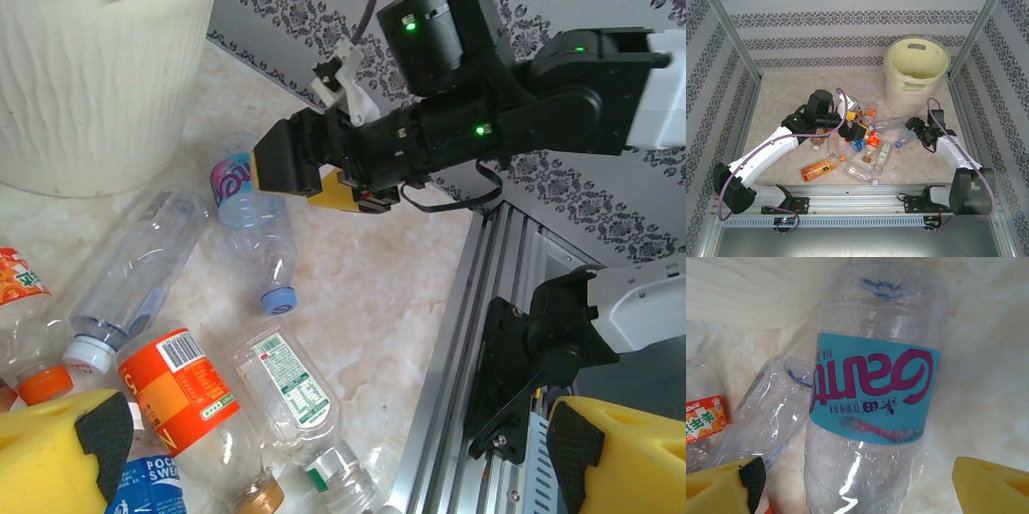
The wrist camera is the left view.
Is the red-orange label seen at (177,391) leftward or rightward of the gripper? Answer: left
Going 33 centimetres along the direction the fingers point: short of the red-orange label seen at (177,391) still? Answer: no
